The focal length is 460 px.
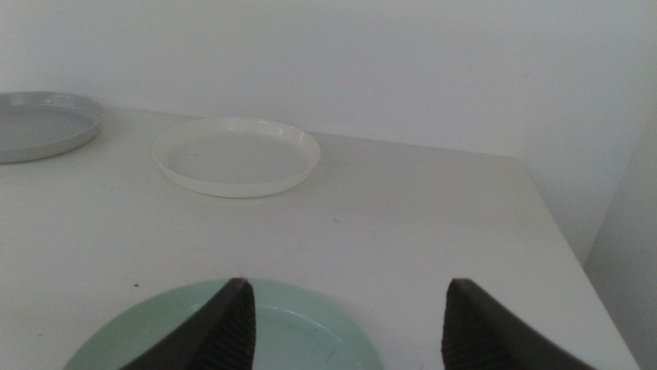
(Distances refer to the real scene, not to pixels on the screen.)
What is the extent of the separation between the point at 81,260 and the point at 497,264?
13.49 inches

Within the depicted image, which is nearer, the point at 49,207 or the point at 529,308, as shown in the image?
the point at 529,308

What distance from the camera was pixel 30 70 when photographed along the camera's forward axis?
65.7 centimetres

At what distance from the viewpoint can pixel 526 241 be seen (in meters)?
0.446

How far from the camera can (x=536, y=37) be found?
1.846 ft

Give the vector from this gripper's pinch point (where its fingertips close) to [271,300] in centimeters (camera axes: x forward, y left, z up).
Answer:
(20.5, 4.2, -4.7)

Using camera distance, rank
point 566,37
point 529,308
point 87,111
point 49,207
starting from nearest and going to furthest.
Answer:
point 529,308 < point 49,207 < point 566,37 < point 87,111

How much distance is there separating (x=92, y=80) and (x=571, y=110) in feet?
2.113

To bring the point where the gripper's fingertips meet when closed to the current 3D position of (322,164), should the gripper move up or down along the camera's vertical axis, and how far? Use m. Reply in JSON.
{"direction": "up", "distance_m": 0.059}

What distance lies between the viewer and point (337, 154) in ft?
1.924

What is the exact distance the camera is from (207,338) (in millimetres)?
85

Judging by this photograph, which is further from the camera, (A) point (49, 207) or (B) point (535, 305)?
(A) point (49, 207)

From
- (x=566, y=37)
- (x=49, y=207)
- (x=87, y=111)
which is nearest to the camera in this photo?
(x=49, y=207)

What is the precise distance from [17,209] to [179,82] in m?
0.288

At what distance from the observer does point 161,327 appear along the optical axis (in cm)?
30.0

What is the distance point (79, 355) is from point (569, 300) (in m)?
0.354

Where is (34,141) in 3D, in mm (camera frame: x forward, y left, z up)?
(535, 330, 53)

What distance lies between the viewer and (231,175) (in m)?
0.512

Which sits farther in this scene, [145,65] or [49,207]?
[145,65]

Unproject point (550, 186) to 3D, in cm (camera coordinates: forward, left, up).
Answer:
(64.4, -31.7, 0.1)

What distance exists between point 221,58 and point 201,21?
5.0 cm

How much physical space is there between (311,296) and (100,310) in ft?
0.477

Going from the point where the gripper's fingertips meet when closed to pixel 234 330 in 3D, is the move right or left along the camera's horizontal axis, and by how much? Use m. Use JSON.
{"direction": "left", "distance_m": 0.025}

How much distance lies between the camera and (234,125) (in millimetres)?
613

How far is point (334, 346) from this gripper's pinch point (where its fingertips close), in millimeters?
191

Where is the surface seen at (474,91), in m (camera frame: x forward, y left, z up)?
(0.599, -0.197, 0.123)

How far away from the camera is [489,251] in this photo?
0.425m
